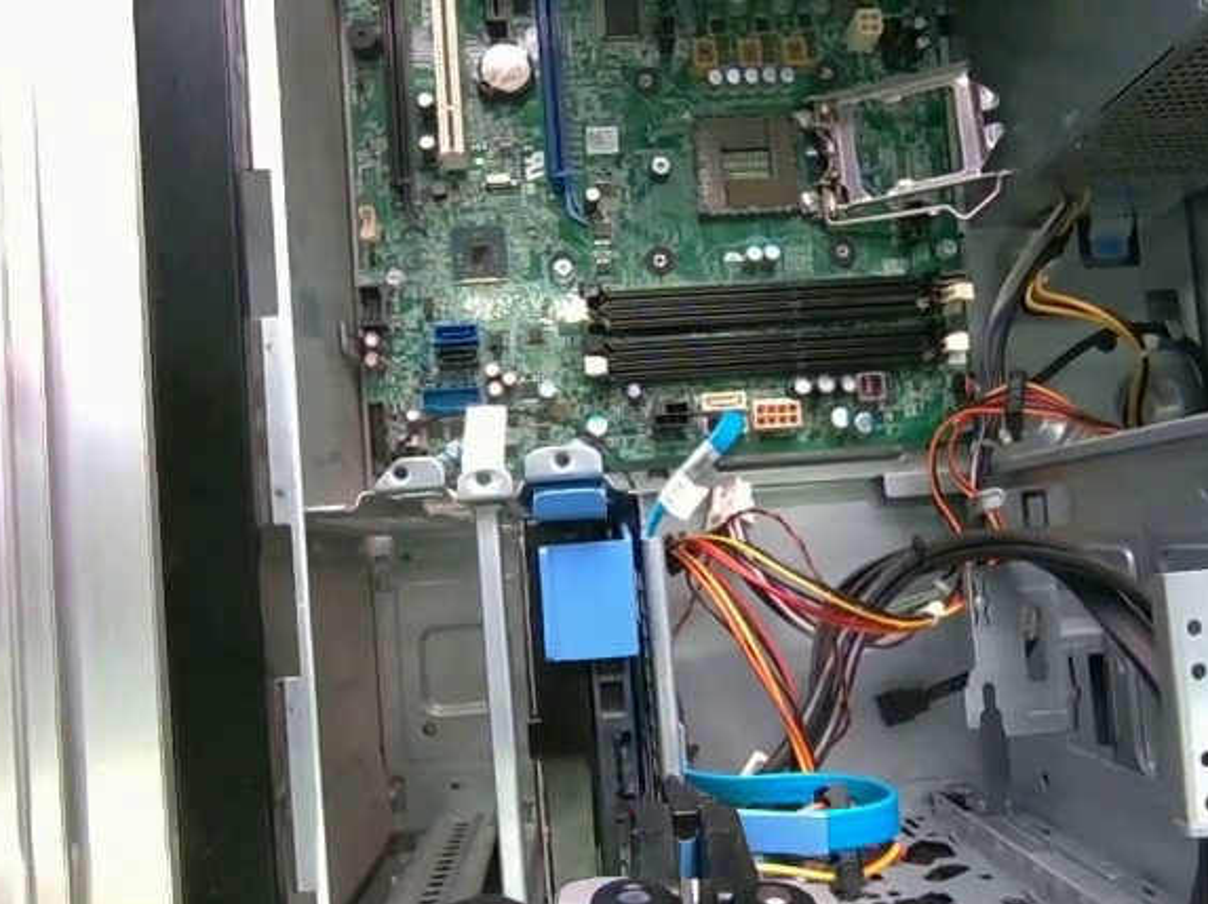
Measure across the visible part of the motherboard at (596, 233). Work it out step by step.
True size ≈ 24.5 cm
Edge pixels: (357, 233), (958, 233)
Size in the image = 958 − 357 = 601 px
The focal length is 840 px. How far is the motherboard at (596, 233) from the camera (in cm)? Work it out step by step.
Distance = focal length × true size / size in the image = 840 × 24.5 / 601 = 34.2 cm
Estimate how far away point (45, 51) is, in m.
0.343
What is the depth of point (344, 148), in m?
0.332
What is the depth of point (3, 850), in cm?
33.0
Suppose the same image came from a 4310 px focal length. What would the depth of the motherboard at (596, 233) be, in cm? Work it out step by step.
Distance = focal length × true size / size in the image = 4310 × 24.5 / 601 = 175.7 cm
